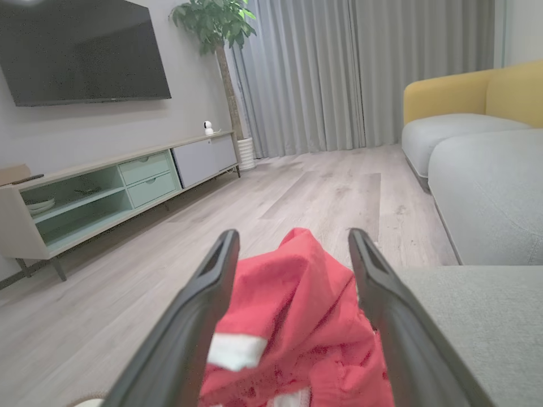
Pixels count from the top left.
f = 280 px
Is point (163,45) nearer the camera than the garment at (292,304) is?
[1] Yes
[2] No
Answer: 2
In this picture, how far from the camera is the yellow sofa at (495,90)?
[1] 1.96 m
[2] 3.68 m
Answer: 1
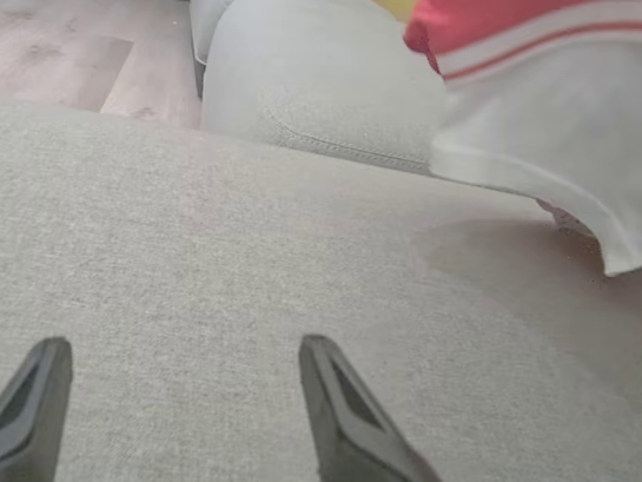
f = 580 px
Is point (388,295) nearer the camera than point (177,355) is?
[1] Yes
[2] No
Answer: 2
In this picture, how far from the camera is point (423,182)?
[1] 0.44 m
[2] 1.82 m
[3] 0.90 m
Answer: 1
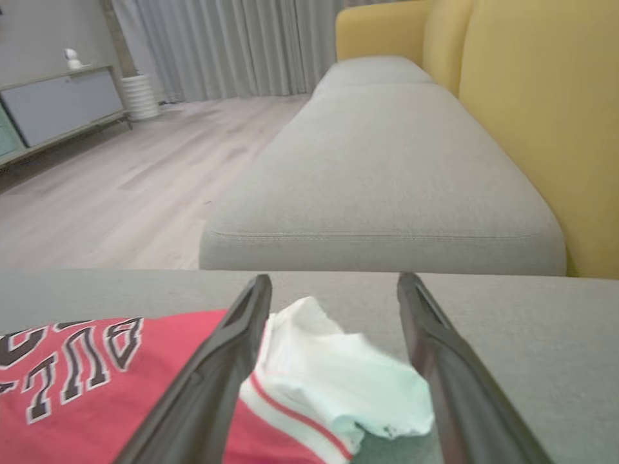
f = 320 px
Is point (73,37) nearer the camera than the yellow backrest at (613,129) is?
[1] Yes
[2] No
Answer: 2
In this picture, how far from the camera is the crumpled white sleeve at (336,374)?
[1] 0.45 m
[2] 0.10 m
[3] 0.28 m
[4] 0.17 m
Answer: 4
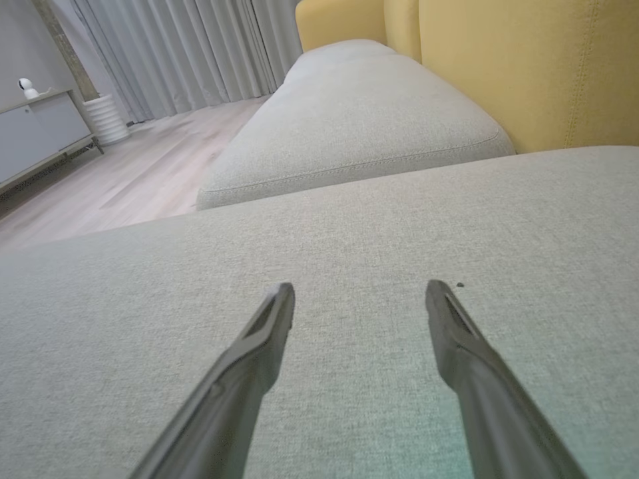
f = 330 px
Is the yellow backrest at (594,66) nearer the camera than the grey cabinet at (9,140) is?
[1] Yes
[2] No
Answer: 1
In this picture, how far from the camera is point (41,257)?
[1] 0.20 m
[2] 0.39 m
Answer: 2
